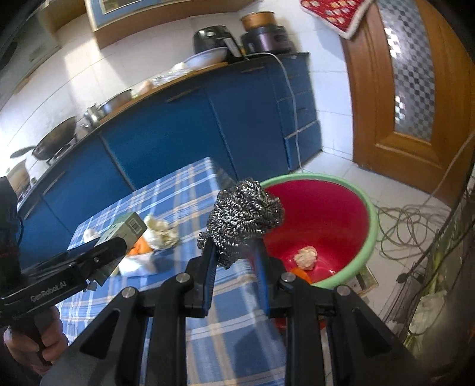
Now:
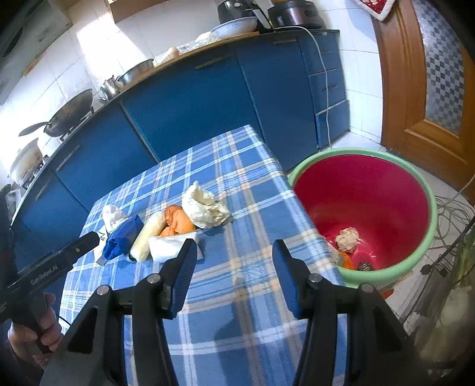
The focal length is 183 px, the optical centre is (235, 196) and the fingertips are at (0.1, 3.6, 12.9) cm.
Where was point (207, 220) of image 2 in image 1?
[159, 243]
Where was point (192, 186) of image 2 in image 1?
[148, 216]
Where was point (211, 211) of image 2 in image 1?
[162, 236]
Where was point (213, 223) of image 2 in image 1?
[164, 245]
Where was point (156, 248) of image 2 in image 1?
[123, 265]
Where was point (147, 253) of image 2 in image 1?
[118, 269]
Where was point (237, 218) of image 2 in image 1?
[184, 242]
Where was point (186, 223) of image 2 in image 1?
[145, 245]
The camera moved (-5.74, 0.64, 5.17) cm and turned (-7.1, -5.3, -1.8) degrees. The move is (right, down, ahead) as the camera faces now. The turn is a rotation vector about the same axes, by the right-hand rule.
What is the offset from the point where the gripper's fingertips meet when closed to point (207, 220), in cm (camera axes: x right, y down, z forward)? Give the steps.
In image 1: (159, 243)
Lens distortion: too large to triangulate
Estimated depth ≈ 21.1 cm
Right of the camera = (x - centre x) · depth / focal length = (207 - 235) · 21.1 / 183 = -3.2 cm
Down from the camera = (y - centre y) · depth / focal length = (220 - 196) · 21.1 / 183 = 2.8 cm
From the fingertips = (right, down, depth) - fingertips = (-3.2, 2.8, 21.1) - (0.1, 3.6, 12.9) = (-3.3, -0.8, 8.2) cm
Between the fingers? no
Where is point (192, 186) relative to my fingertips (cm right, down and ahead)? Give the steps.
In image 1: (148, 216)
Lens distortion: too large to triangulate
Estimated depth ≈ 21.2 cm
Right of the camera = (x - centre x) · depth / focal length = (192 - 235) · 21.2 / 183 = -5.0 cm
Down from the camera = (y - centre y) · depth / focal length = (186 - 196) · 21.2 / 183 = -1.2 cm
From the fingertips = (right, down, depth) - fingertips = (-5.0, -1.2, 21.2) - (0.1, 3.6, 12.9) = (-5.1, -4.8, 8.3) cm
Between the fingers? no
